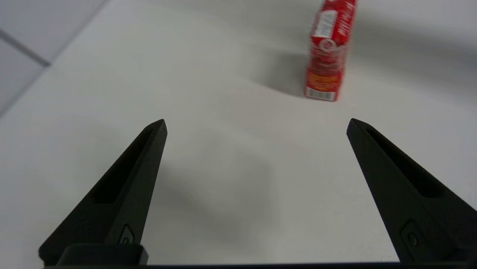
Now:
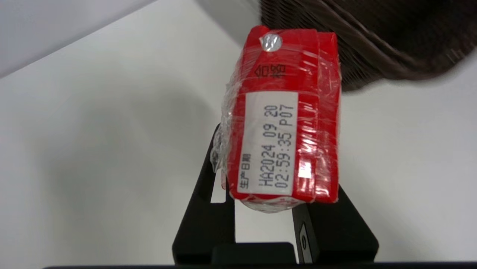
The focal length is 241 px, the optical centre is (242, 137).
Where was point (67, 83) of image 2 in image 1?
[97, 41]
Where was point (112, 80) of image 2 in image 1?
[122, 27]
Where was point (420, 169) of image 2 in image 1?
out of view
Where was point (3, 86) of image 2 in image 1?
[63, 59]
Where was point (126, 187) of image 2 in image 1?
[151, 70]
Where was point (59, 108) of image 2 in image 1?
[97, 54]
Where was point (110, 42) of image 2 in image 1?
[113, 11]
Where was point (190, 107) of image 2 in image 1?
[175, 16]
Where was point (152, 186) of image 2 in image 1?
[167, 63]
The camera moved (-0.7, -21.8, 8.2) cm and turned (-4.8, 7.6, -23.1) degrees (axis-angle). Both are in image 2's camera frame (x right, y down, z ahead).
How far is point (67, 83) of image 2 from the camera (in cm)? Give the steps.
In image 1: (97, 41)
Lens distortion: small
Corrected for the turn = (97, 41) rotated by (4.8, -7.6, 23.1) degrees = (104, -56)
Shift in y = -56 - 83 = -139 px
Pixels from centre = -56 - 137 = -193 px
Depth = (focal length * move down - pixels from centre * move ahead) / shift = (241 * (-21.8) - (-193) * 8.2) / (-139) = (-5253.8 - (-1582.6)) / (-139) = -3671.2 / (-139) = 26.4 cm
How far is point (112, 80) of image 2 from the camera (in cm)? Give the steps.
In image 1: (122, 27)
Lens distortion: small
Corrected for the turn = (122, 27) rotated by (4.8, -7.6, 23.1) degrees = (138, -57)
Shift in y = -57 - 80 = -137 px
Pixels from centre = -57 - 137 = -194 px
Depth = (focal length * move down - pixels from centre * move ahead) / shift = (241 * (-21.8) - (-194) * 8.2) / (-137) = (-5253.8 - (-1590.8)) / (-137) = -3663 / (-137) = 26.7 cm
